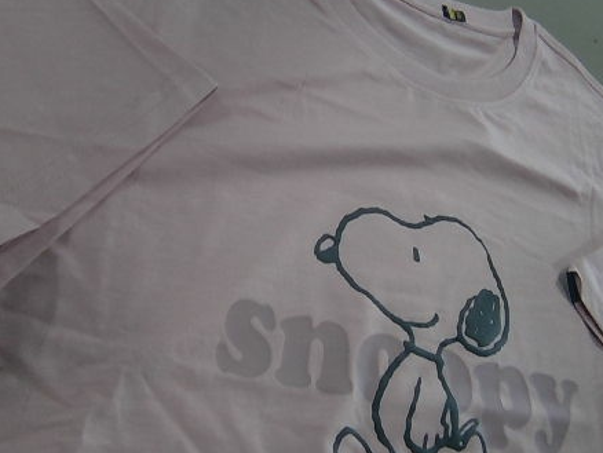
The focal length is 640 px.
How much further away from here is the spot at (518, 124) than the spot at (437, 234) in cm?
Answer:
around 6.7 centimetres
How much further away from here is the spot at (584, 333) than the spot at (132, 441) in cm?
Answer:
around 12.6 centimetres
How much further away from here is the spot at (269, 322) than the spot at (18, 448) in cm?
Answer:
around 5.9 centimetres
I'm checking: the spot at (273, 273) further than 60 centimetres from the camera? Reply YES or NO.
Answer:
NO
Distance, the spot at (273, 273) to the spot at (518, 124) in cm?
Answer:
around 21.8 centimetres
